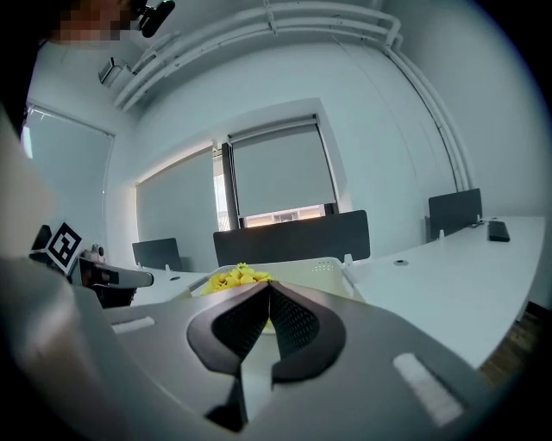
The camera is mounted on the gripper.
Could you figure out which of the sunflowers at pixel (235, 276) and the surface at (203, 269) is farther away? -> Comparing the sunflowers at pixel (235, 276) with the surface at (203, 269), the object at greater depth is the surface at (203, 269).
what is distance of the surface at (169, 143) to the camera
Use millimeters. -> The camera sees the surface at (169, 143) at a depth of 873 mm.
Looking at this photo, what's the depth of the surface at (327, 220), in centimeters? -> The surface at (327, 220) appears at a camera distance of 57.0 cm.
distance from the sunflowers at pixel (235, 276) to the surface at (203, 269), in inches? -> The vector from the sunflowers at pixel (235, 276) to the surface at (203, 269) has a length of 35.0 in.
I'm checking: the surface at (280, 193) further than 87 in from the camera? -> no
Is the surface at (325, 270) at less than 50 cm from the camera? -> yes
